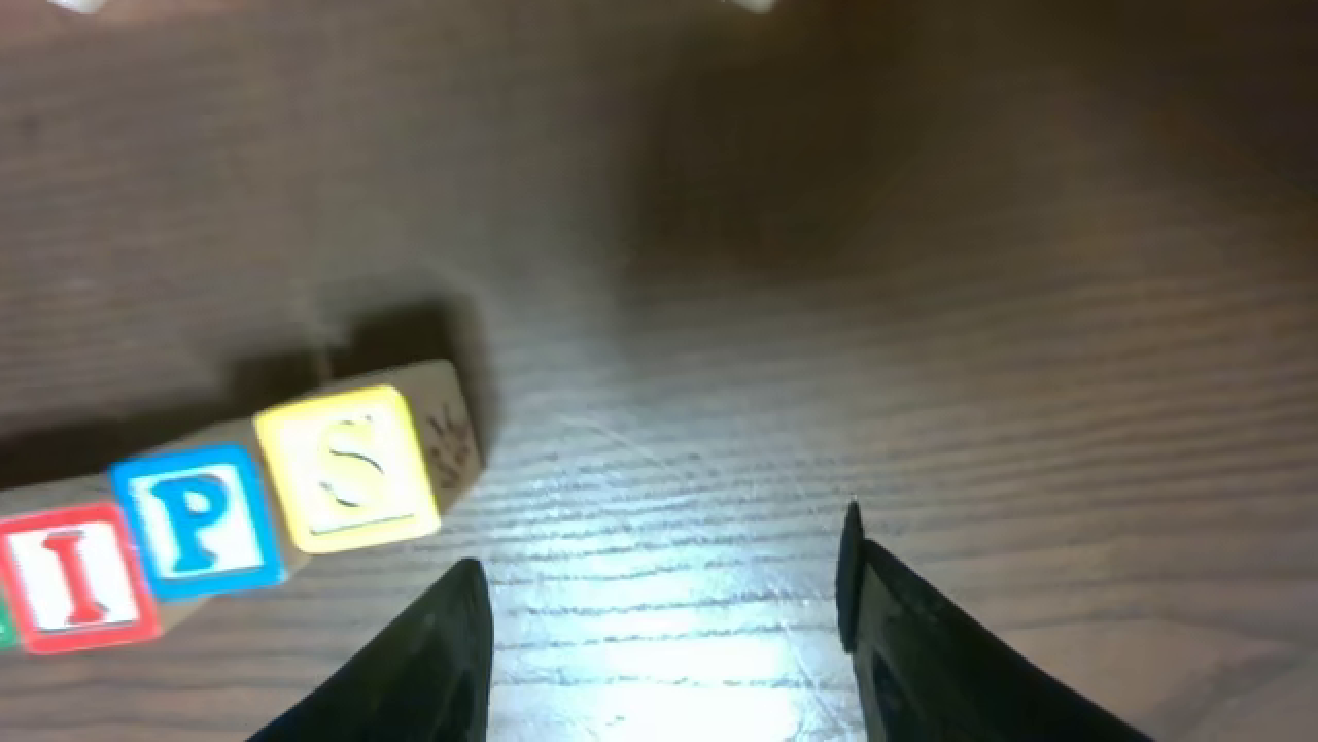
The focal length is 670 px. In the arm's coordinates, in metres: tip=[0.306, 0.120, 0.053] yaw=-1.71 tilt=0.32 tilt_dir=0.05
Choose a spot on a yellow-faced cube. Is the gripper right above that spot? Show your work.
Yellow-faced cube: at (340, 446)
Going straight down, the gripper lands at: (669, 486)
Gap right in the picture ≈ -0.063 m
Gap up in the picture ≈ 0.015 m
Picture right, in the arm's axes = (cos(yaw), sin(yaw)) = (cos(-1.71), sin(-1.71)) = (-0.139, -0.990)
Picture up, in the arm's axes = (-sin(yaw), cos(yaw)) = (0.990, -0.139)
Move = gap right · picture right + gap up · picture up = -0.063 · (-0.139, -0.990) + 0.015 · (0.990, -0.139) = (0.024, 0.060) m
Goal = tip + move = (0.306, 0.120) + (0.024, 0.060) = (0.330, 0.180) m
Distance to move = √(0.024² + 0.060²) = 0.065 m
Lined up (within 0.02 m)? 0.065 ≥ 0.02, so no
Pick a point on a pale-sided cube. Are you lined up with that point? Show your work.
Pale-sided cube: at (71, 569)
Going straight down, the gripper lands at: (669, 486)
Gap right in the picture ≈ -0.121 m
Gap up in the picture ≈ -0.013 m
Picture right, in the arm's axes = (cos(yaw), sin(yaw)) = (cos(-1.71), sin(-1.71)) = (-0.139, -0.990)
Picture up, in the arm's axes = (-sin(yaw), cos(yaw)) = (0.990, -0.139)
Move = gap right · picture right + gap up · picture up = -0.121 · (-0.139, -0.990) + (-0.013) · (0.990, -0.139) = (0.004, 0.122) m
Goal = tip + move = (0.306, 0.120) + (0.004, 0.122) = (0.310, 0.242) m
Distance to move = √(0.004² + 0.122²) = 0.122 m
Lined up (within 0.02 m)? 0.122 ≥ 0.02, so no
